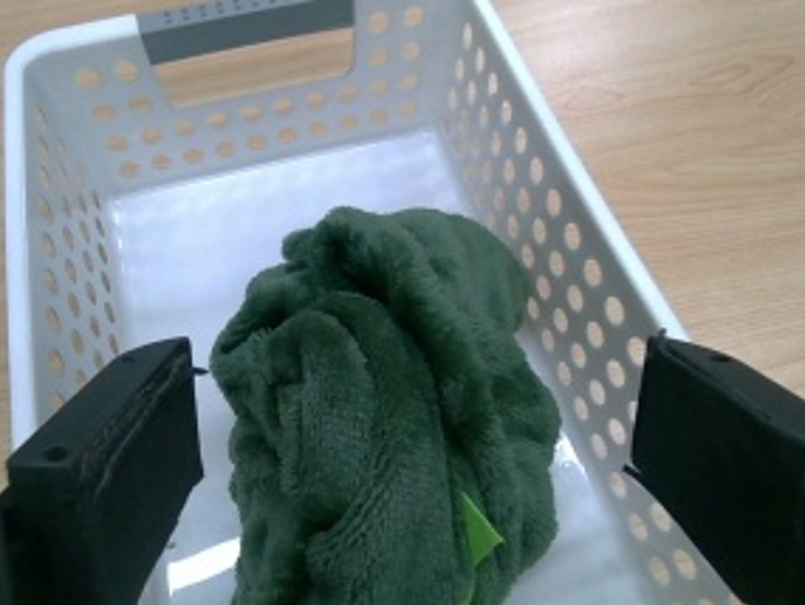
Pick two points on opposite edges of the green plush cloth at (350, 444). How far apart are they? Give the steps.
Actual size ≈ 9.7 cm
Edges: (233, 441), (552, 450)
Size in pixels = √((552 − 233)² + (450 − 441)²) = 319 px
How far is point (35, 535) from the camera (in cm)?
6.5
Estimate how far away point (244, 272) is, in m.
0.26
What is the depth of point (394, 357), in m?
0.14
